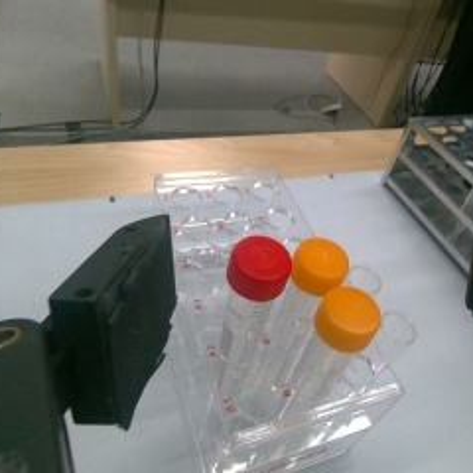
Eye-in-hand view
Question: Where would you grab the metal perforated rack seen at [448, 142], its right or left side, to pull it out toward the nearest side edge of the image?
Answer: right

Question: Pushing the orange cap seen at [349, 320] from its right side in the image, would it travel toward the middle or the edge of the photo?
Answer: the middle

